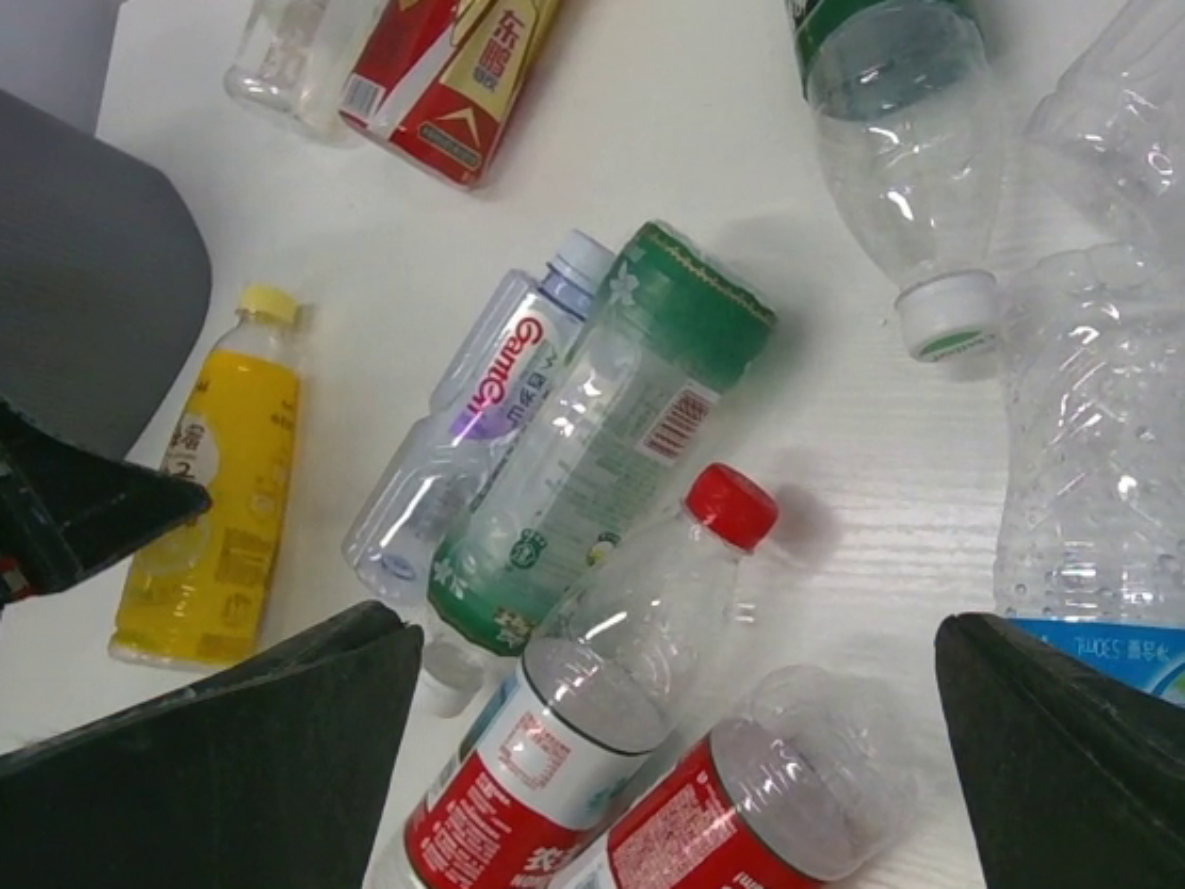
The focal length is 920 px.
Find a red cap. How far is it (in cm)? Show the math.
Location: (729, 502)
Edge pixels: (696, 479), (766, 532)
Size in pixels = sqrt((766 - 696)^2 + (532 - 479)^2) = 88 px
Actual size: about 3.1 cm
Distance from the camera = focal length * actual size / size in pixels = 920 * 3.1 / 88 = 32.4 cm
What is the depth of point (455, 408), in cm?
38.5
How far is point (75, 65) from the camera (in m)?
0.781
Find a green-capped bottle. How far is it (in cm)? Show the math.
Location: (678, 325)
Edge pixels: (516, 444), (630, 527)
Size in pixels = sqrt((630 - 516)^2 + (527 - 444)^2) = 141 px
Actual size: about 5.3 cm
Distance from the camera = focal length * actual size / size in pixels = 920 * 5.3 / 141 = 34.6 cm
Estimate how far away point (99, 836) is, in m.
0.071
